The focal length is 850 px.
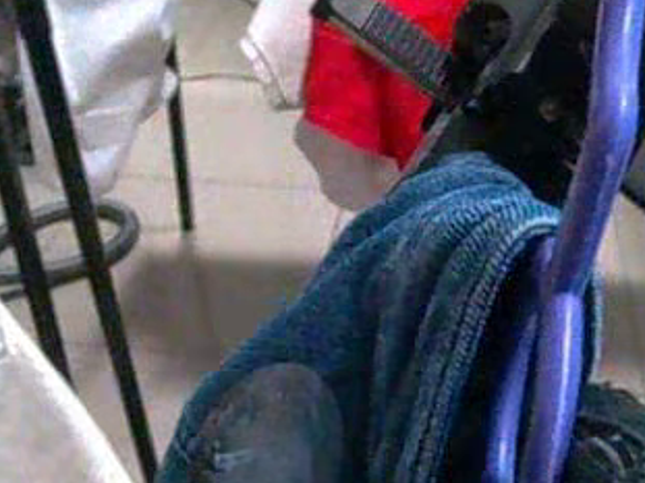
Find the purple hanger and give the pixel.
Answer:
[561,359]

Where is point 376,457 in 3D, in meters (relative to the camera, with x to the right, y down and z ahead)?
(0.006, 0.025, 0.096)

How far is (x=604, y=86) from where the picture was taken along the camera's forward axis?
0.266 feet

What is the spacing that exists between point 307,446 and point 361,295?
0.116 ft

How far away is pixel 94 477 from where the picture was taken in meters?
0.617

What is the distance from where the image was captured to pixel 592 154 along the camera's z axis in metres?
0.082

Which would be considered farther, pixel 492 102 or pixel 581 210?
pixel 492 102

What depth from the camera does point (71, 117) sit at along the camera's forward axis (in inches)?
29.50

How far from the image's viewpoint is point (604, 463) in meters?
0.074

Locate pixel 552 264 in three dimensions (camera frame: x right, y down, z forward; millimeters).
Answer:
(23, 2, 85)

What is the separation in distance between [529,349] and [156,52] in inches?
32.35

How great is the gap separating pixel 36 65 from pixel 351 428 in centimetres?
67.9

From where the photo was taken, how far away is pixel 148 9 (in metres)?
0.839

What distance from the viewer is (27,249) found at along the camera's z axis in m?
0.907

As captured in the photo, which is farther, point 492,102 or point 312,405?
point 492,102

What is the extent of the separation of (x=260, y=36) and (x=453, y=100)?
584mm

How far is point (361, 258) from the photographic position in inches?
4.44
